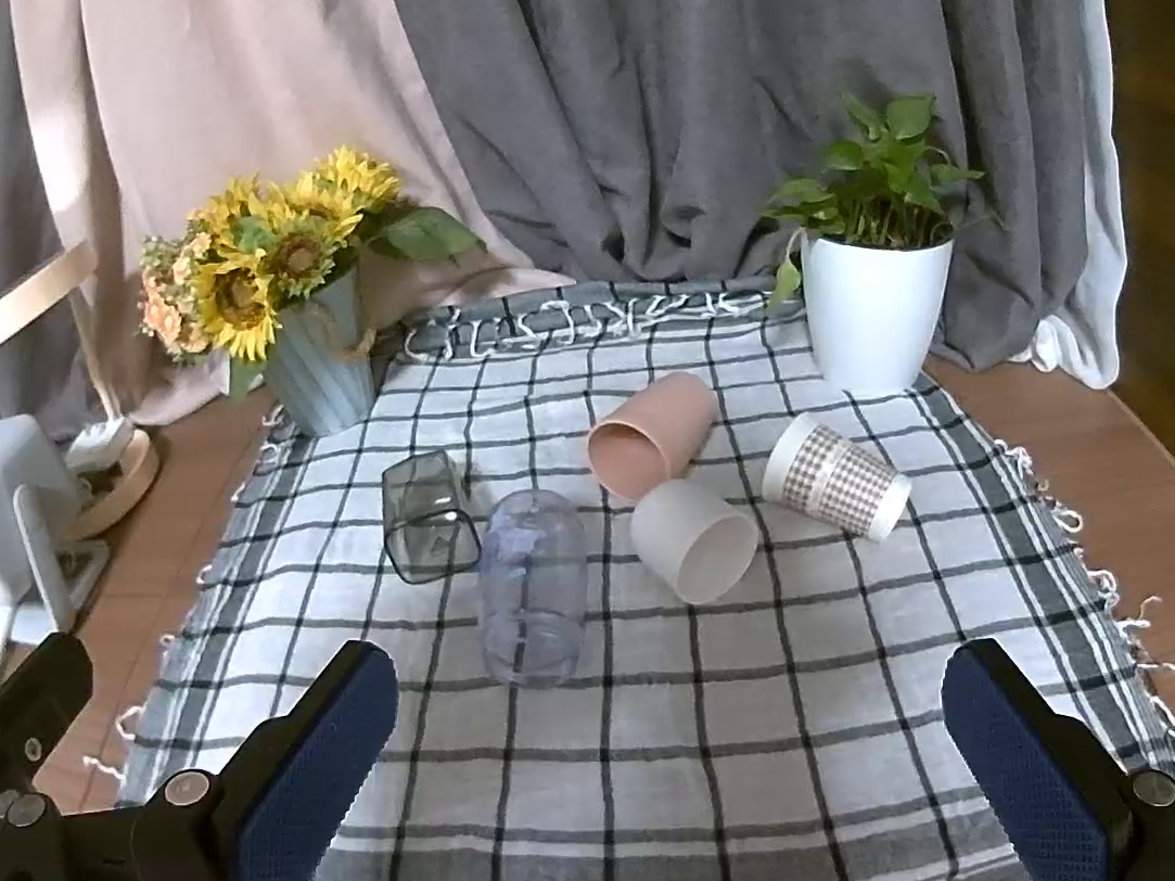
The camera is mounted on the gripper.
Input: If the robot picked up the pale blue ribbed vase, which horizontal direction would it need to carry it to reach the tan paper cup at <655, 435>? Return JSON.
Output: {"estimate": "right"}
Input: Answer right or left: where is the pale blue ribbed vase relative to the black-and-white checked cloth at <745, 778> in the photo? Return JSON.
Output: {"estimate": "left"}
Input: Does the white cup at <698, 543> have a width above 40 mm? Return JSON.
Output: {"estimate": true}
